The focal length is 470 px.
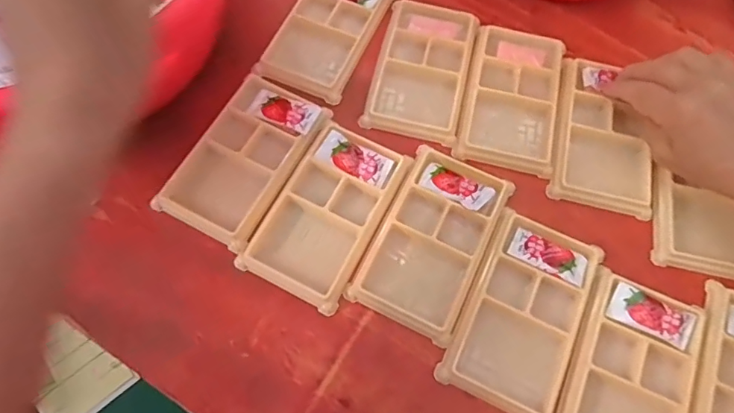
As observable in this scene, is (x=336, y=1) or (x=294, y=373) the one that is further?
(x=336, y=1)

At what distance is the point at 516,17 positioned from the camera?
44.5 cm

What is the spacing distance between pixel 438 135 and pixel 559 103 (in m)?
0.107

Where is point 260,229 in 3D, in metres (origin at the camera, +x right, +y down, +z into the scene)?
(-0.079, 0.018, 0.354)

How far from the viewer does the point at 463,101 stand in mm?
394

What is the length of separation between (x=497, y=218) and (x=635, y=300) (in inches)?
4.34

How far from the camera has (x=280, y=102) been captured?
0.387 m

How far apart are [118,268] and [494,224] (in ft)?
0.906

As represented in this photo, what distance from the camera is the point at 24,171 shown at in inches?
7.14

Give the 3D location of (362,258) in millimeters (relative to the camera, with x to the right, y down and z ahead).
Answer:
(-4, 38, 345)

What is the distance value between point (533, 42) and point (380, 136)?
165mm

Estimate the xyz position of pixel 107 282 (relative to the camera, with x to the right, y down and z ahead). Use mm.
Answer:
(-185, 54, 337)

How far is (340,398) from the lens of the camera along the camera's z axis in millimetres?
316

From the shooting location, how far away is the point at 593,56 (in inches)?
17.21

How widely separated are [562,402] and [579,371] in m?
0.024

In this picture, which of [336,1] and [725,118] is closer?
[725,118]

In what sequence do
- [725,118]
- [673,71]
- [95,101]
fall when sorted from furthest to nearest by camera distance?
[673,71] > [725,118] > [95,101]

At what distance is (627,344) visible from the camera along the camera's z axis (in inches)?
13.39

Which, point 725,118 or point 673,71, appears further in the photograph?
point 673,71

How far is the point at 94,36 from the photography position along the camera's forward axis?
19.9 centimetres

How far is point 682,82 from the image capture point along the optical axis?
1.131ft

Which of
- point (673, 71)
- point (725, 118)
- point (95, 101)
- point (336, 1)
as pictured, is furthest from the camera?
point (336, 1)

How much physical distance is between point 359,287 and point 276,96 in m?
0.173
